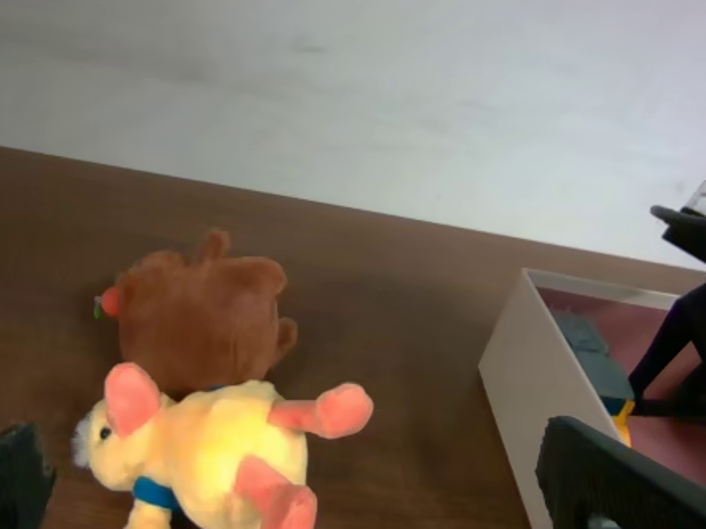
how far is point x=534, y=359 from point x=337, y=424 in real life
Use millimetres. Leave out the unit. 166
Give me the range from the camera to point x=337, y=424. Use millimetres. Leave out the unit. 214
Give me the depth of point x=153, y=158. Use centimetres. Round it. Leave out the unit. 59
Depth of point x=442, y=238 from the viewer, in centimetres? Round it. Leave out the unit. 61
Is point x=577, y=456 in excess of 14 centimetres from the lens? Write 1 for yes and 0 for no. 0
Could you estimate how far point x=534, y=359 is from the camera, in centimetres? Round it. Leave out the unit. 33
